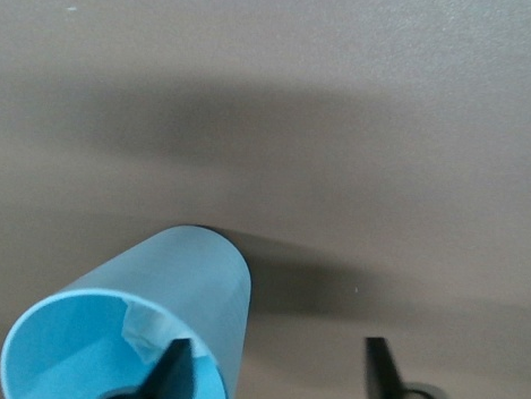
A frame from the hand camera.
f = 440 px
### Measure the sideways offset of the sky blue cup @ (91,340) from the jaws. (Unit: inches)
left: 3.2 inches

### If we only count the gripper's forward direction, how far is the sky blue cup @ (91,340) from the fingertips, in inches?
around 0.9 inches

